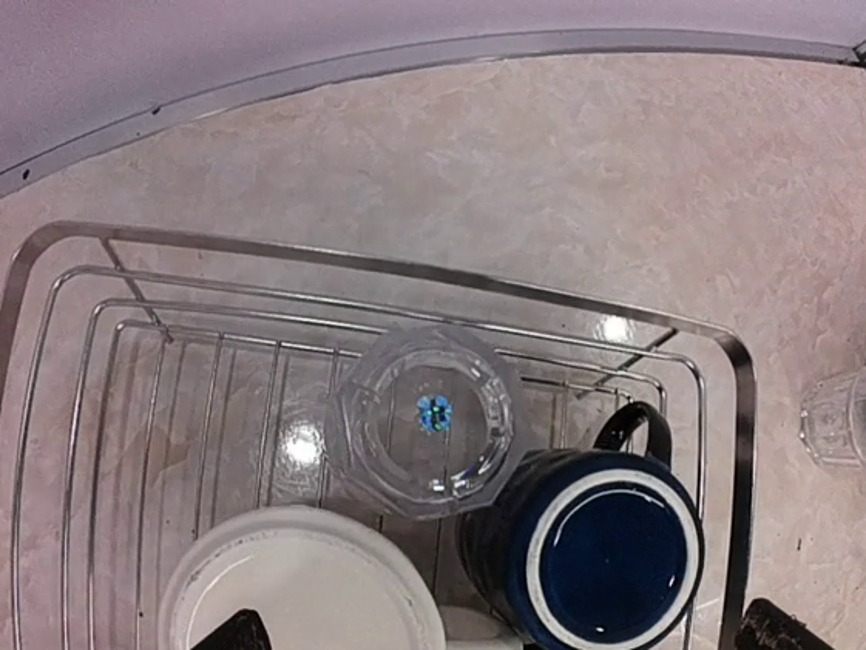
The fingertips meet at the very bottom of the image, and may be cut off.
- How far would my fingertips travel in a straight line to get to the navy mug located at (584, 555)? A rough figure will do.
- approx. 0.10 m
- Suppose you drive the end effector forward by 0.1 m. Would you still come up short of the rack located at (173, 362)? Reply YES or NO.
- YES
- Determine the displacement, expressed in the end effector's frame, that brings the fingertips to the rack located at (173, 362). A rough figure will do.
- 0.17 m to the left, then 0.02 m down, then 0.17 m forward
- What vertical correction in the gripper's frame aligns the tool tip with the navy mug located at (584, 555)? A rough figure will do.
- 0.05 m down
